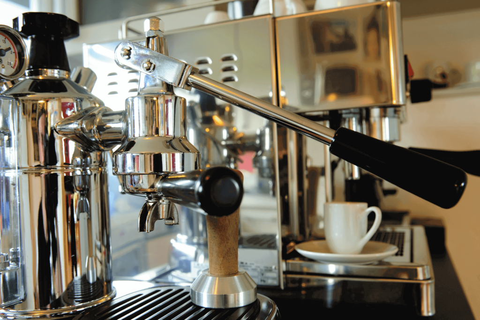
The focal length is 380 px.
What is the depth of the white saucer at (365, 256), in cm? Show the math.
Edges: (295, 249), (397, 251)
Actual span: about 12.5 cm
Apparent span = sqrt((397 - 295)^2 + (251 - 249)^2) = 102 px
Distance from the camera = focal length * actual span / apparent span = 380 * 12.5 / 102 = 46.6 cm
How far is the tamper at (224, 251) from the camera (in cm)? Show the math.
Edges: (237, 208), (237, 307)
Actual span: about 8.9 cm
Apparent span = 307 - 208 = 99 px
Distance from the camera = focal length * actual span / apparent span = 380 * 8.9 / 99 = 34.2 cm
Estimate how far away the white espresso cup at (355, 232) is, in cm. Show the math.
Edges: (324, 222), (381, 222)
Actual span: about 7.4 cm
Apparent span = 381 - 324 = 57 px
Distance from the camera = focal length * actual span / apparent span = 380 * 7.4 / 57 = 49.3 cm
